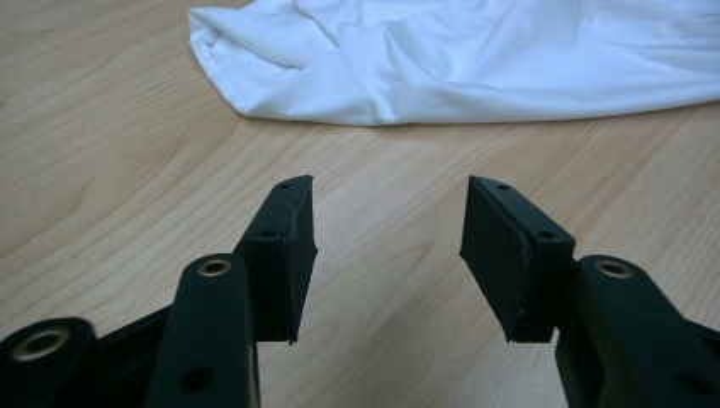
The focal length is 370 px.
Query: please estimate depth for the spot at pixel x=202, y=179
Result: It's 17.8 centimeters away.
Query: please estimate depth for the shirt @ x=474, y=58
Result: It's 22.6 centimeters away.
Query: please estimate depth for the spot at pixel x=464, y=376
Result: It's 12.7 centimeters away.
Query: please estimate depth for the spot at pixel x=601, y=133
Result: It's 19.0 centimeters away.
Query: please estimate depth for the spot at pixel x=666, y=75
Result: It's 21.3 centimeters away.
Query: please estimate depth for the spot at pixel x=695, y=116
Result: It's 19.5 centimeters away.
